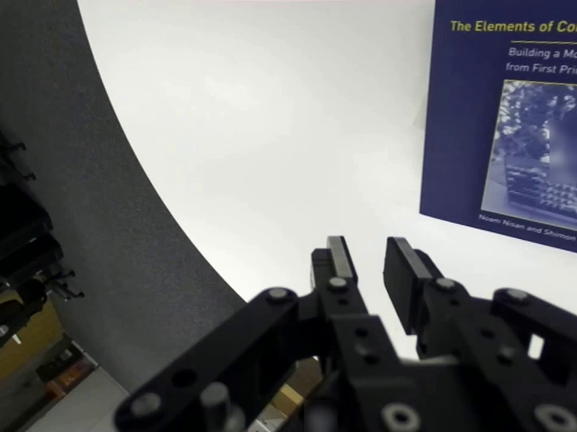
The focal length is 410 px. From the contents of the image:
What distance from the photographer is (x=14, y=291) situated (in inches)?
172.81

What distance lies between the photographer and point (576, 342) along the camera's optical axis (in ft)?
0.329

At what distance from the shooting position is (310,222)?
65.0cm

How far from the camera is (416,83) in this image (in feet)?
1.436

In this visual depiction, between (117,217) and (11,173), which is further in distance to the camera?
(11,173)

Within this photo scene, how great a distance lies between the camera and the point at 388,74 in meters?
0.449

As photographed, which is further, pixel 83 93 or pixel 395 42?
pixel 83 93

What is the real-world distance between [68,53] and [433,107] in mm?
2286

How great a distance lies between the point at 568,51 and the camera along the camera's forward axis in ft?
1.049

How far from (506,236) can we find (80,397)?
6857mm

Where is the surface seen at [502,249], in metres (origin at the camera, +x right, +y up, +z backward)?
(0.250, -0.039, -0.485)

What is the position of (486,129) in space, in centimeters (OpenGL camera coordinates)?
(18.6, 8.2, -38.8)

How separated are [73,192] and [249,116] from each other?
2.953 m

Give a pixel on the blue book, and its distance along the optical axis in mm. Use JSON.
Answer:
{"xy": [558, 141], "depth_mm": 359}

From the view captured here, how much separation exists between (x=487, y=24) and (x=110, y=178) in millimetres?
2644

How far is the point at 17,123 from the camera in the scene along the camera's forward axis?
9.885 feet

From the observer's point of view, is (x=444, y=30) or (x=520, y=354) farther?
(x=444, y=30)

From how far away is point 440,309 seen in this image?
11.5 cm
